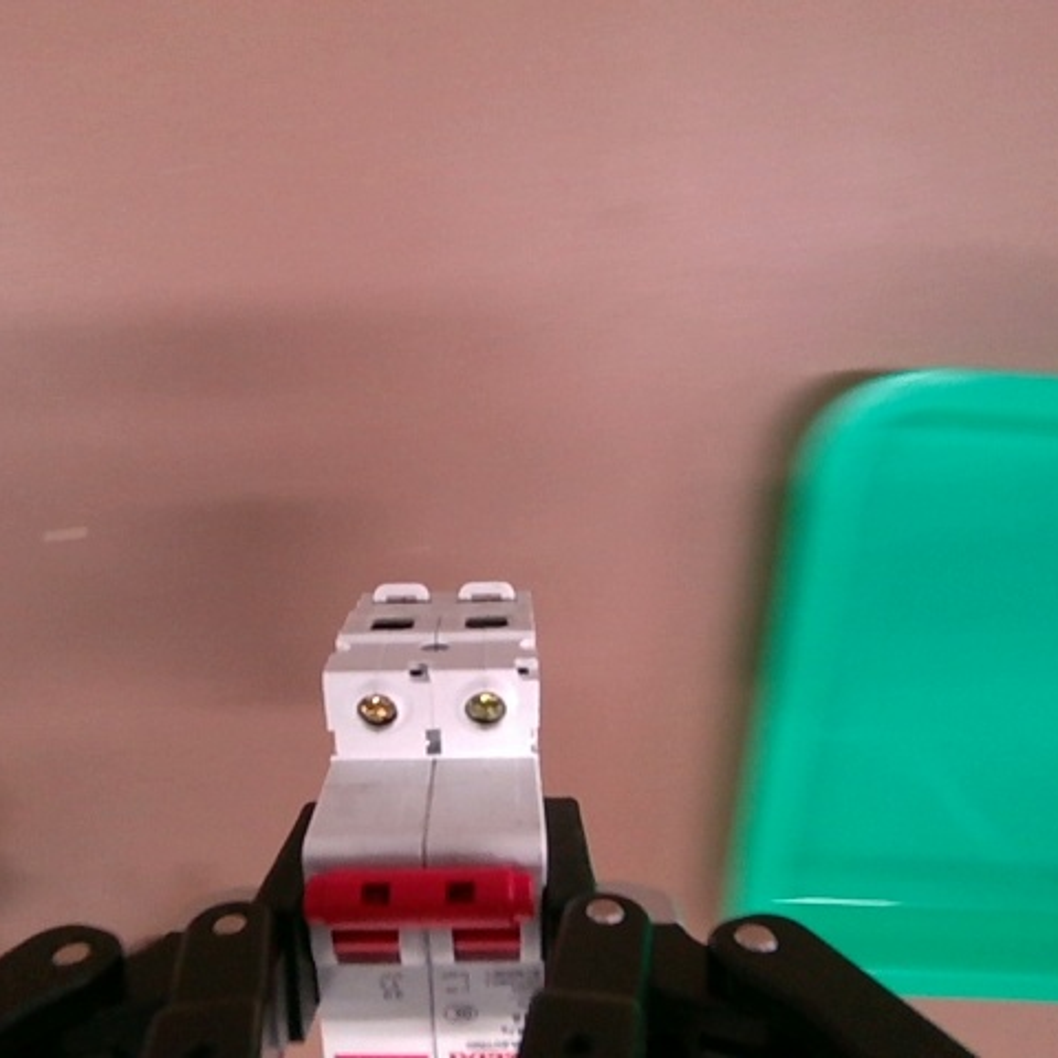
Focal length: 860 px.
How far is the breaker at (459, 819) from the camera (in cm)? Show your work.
Actual size ≈ 3.4 cm
Edges: (311, 819), (543, 819)
Size in the image = 543 − 311 = 232 px
Depth = focal length × actual size / size in the image = 860 × 3.4 / 232 = 12.6 cm
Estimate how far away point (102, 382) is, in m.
0.306
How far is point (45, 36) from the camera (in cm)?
27.4
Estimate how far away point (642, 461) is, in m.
0.315
